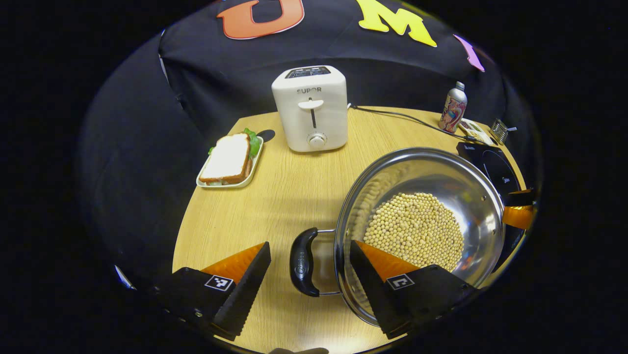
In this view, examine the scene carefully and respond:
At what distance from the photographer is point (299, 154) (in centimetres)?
29.8

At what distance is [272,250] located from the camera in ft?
0.613

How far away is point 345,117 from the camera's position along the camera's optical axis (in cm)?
24.6

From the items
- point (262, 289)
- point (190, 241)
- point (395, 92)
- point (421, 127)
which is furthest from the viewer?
point (395, 92)

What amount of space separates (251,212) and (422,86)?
0.721 metres

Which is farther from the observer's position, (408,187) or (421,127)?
(421,127)

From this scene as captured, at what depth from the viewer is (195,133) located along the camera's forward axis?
45.3 centimetres

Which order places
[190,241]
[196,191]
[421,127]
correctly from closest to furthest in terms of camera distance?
[190,241] < [196,191] < [421,127]

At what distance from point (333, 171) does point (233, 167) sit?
17.3cm

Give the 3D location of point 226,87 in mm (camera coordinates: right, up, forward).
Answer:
(-302, 369, 396)

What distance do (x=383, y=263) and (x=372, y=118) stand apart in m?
0.392

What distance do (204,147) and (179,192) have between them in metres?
0.223

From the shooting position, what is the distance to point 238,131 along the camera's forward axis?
1.272 ft

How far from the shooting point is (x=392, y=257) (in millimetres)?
102

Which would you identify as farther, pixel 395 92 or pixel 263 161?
pixel 395 92

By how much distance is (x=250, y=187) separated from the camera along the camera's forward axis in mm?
256

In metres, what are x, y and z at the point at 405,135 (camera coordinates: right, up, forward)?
(0.219, 0.121, 0.314)

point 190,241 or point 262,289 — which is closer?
point 262,289

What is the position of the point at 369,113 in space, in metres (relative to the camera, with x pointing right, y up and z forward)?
(0.159, 0.215, 0.389)

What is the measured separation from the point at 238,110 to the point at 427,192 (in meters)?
0.615

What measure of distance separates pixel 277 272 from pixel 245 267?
0.315 ft

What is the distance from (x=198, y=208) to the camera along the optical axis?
0.767 ft

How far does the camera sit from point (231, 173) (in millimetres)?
238
